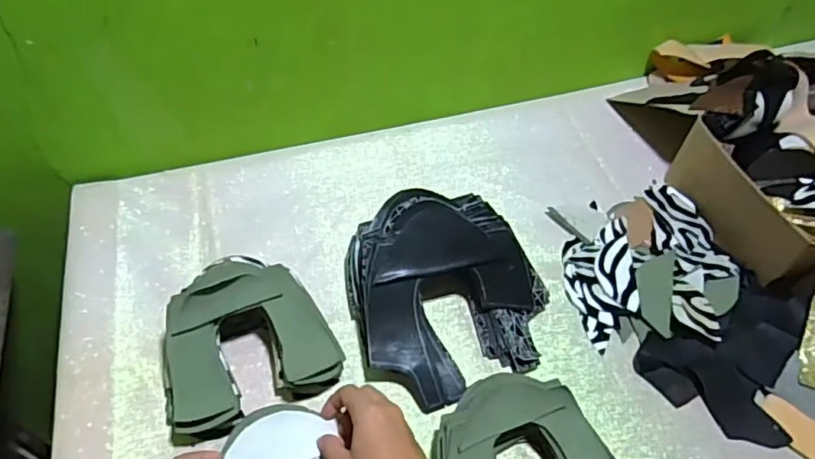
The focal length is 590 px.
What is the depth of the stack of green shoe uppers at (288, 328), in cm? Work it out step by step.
Opposite edges: (225, 256), (224, 434)
Physical size ≈ 18.0 cm
Size in pixels = √((225 - 224)² + (434 - 256)²) = 178 px
Distance = focal length · physical size / size in pixels = 590 · 18.0 / 178 = 59.7 cm
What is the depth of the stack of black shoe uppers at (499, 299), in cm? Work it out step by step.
Opposite edges: (426, 189), (426, 414)
Physical size ≈ 24.0 cm
Size in pixels = 414 - 189 = 225 px
Distance = focal length · physical size / size in pixels = 590 · 24.0 / 225 = 62.9 cm
